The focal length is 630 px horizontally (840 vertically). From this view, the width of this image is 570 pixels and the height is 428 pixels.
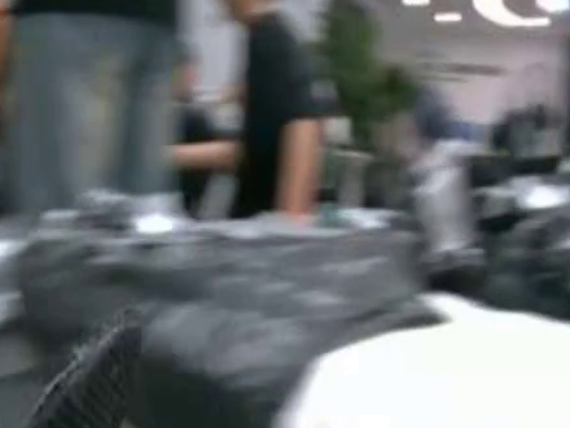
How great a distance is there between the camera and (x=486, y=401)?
1.167 feet

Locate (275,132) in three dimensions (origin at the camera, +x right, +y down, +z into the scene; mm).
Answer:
(-17, -132, 1422)

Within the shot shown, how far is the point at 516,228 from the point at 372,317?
407 millimetres

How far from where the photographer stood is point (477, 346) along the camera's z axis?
1.476 ft

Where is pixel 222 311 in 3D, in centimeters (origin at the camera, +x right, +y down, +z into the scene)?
(-4.4, 5.3, 45.5)

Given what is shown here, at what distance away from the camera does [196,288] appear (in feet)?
1.602

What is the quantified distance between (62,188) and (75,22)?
0.685 ft

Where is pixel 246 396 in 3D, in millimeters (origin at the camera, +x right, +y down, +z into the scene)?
(-23, 86, 391)

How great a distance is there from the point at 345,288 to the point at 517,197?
0.440 meters

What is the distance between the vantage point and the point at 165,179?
49.11 inches

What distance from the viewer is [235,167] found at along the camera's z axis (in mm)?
1532

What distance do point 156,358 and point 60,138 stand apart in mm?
757

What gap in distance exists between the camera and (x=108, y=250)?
1.859ft

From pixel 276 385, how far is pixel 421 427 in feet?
0.304

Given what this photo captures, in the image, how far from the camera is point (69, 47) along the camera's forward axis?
1118 millimetres

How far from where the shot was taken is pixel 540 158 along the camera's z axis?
3.074 feet

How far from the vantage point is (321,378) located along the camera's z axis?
0.393 meters
